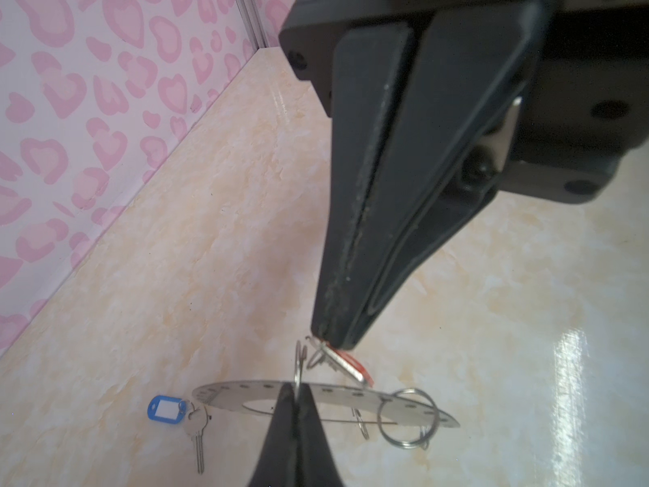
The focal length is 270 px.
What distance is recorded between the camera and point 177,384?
28.7 cm

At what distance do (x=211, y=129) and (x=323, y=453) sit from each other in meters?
0.59

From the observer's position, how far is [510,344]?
0.26 meters

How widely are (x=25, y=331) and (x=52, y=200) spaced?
19.4 cm

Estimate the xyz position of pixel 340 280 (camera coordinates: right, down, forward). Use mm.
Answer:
(4, 9, 74)

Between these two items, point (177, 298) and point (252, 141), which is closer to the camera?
point (177, 298)

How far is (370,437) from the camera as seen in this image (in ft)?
0.78

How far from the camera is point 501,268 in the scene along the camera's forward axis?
0.959ft

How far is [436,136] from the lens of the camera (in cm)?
6.3

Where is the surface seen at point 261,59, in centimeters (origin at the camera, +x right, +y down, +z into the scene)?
(-15.9, -42.3, 65.7)

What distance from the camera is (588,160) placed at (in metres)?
0.09

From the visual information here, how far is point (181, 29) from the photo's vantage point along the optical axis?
52.9cm

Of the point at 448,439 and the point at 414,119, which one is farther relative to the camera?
the point at 448,439

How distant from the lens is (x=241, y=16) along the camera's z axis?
659 millimetres

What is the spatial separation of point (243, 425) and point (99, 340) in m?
0.24

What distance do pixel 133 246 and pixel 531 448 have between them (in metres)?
0.52

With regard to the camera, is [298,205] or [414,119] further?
[298,205]
